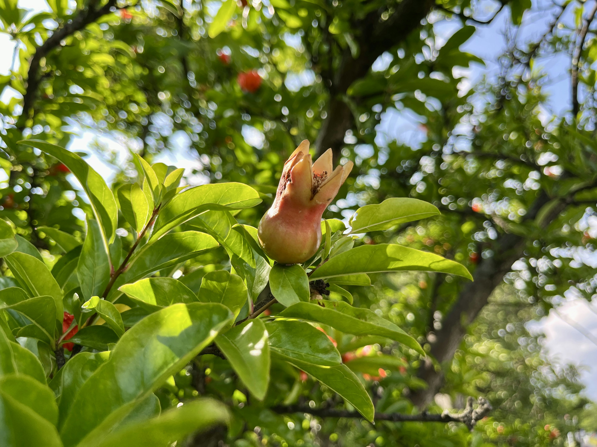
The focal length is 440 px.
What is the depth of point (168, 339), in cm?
12.4
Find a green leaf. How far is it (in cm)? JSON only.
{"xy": [386, 261], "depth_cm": 17.4}
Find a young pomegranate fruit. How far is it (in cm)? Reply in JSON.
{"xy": [300, 205], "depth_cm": 17.5}
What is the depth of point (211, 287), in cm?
16.1
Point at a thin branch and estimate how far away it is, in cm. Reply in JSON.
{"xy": [422, 416], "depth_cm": 33.0}
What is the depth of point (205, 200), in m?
0.182
